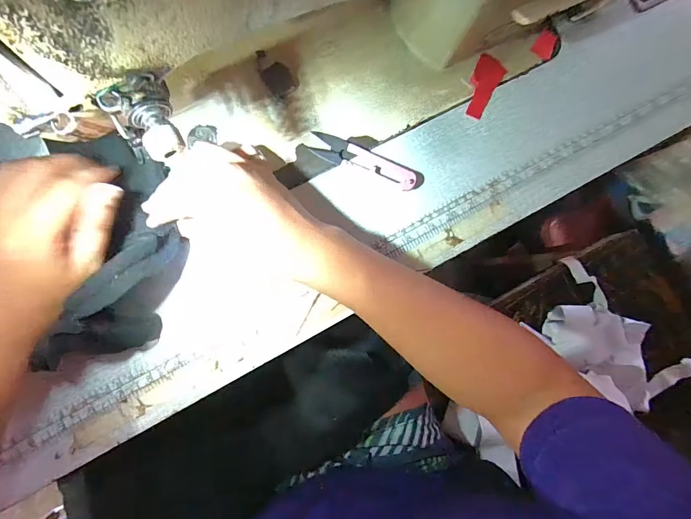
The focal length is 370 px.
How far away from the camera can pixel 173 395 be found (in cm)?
30.8

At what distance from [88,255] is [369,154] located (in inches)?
9.46

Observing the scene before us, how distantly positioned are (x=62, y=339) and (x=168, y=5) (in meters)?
0.219

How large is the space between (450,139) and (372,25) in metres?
0.130

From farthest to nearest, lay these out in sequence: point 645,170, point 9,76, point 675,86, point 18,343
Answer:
point 645,170 → point 675,86 → point 18,343 → point 9,76

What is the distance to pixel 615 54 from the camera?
0.379m

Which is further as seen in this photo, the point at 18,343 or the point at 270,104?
the point at 270,104

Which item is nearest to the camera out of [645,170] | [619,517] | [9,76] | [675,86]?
[9,76]

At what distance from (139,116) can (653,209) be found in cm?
87.8

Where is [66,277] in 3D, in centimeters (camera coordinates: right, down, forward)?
(-18.6, 1.2, 24.0)

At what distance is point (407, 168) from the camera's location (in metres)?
0.343

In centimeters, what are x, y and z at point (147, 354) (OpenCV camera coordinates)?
(-16.8, 8.1, 30.5)

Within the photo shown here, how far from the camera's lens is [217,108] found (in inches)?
12.70

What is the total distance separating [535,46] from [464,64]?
80 millimetres

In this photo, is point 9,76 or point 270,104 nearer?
point 9,76

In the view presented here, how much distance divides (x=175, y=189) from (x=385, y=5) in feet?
0.854

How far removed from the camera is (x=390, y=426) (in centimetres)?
42.3

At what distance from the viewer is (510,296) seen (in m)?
0.635

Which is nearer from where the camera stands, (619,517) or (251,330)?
(619,517)

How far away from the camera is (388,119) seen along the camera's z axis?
0.347m

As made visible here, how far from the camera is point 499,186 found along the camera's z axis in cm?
35.8

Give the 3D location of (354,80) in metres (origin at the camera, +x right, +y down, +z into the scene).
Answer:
(0.009, -0.168, 0.342)

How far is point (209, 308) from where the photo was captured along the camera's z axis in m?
0.313
